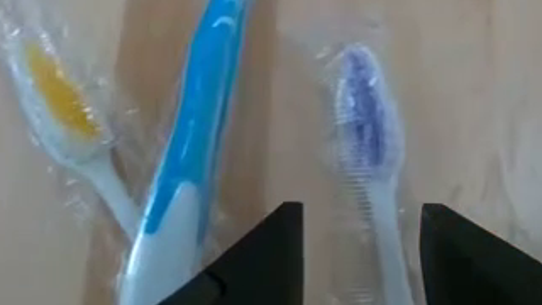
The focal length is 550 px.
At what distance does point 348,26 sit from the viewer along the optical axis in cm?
13.0

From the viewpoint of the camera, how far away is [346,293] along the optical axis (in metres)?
0.121

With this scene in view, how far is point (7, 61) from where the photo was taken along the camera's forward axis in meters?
0.137

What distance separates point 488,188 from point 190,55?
75mm

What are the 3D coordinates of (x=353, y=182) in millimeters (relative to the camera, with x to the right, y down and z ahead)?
(19, 7, 125)

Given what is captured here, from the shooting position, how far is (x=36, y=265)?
0.130 meters

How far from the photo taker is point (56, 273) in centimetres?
12.9

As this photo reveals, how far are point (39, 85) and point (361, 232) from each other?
0.276 ft

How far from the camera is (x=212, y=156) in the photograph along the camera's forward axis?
0.123m

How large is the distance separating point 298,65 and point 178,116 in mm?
30

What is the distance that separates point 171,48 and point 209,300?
0.080 m

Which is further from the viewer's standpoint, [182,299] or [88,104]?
[88,104]

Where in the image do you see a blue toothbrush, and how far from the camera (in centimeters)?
(200, 97), 12.3 centimeters

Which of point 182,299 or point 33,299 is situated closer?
point 182,299

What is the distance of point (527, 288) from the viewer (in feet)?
0.219

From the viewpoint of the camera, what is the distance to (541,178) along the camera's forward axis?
120 millimetres

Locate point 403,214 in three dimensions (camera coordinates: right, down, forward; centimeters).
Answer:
(3.0, 1.4, 12.2)

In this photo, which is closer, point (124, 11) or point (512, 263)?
point (512, 263)
